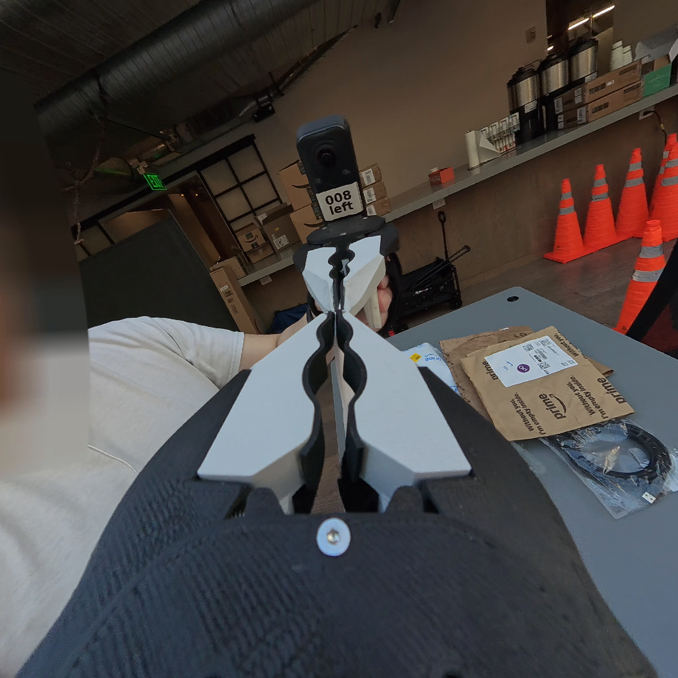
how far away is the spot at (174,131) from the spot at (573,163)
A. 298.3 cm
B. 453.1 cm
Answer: B.
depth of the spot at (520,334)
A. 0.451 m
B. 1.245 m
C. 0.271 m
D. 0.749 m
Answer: D.
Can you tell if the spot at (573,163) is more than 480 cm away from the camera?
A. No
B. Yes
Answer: A.
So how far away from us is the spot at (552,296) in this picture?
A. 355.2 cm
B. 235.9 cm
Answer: B.
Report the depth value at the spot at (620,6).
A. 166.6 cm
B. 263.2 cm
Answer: B.
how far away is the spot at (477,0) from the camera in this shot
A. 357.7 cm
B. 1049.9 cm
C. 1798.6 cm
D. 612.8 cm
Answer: A.
